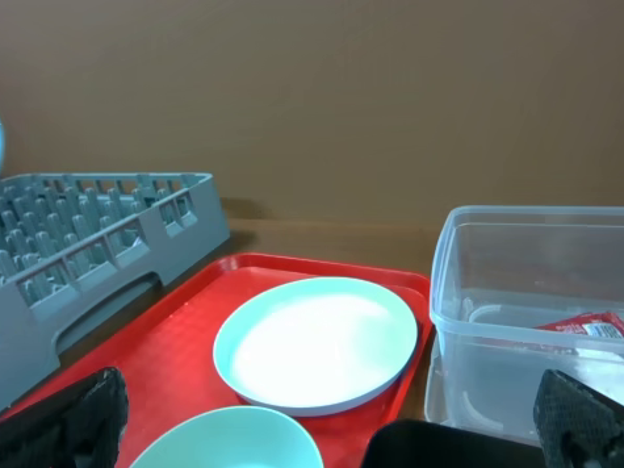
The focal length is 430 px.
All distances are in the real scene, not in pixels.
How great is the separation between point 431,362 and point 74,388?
311mm

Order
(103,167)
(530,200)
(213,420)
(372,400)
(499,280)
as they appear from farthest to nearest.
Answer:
(103,167) > (530,200) > (499,280) > (372,400) > (213,420)

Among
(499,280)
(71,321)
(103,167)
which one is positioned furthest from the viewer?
(103,167)

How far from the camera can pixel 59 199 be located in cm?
72.5

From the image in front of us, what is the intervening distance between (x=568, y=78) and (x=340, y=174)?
0.31 meters

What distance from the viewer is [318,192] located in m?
0.66

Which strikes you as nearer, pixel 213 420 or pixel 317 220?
pixel 213 420

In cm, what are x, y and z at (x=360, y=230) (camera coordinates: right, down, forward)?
(7.2, -0.5, 62.4)

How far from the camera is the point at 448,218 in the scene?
369mm

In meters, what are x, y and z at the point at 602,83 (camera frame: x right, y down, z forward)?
(0.326, -0.169, 0.460)

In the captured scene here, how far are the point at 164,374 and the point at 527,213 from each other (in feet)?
1.17

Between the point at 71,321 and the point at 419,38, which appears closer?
the point at 71,321

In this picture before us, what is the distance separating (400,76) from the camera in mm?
540

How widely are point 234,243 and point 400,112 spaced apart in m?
0.30

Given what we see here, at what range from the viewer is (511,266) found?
392 millimetres

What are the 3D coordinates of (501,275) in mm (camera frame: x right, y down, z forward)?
(182, 40, 401)

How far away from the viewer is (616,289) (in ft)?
1.20

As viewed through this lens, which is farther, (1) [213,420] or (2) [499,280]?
(2) [499,280]

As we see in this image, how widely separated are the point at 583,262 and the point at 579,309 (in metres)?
0.05

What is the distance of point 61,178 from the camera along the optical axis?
734 mm

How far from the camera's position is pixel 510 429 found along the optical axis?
27.3cm

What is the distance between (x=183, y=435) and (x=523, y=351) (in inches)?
8.41

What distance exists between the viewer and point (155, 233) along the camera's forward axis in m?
0.52
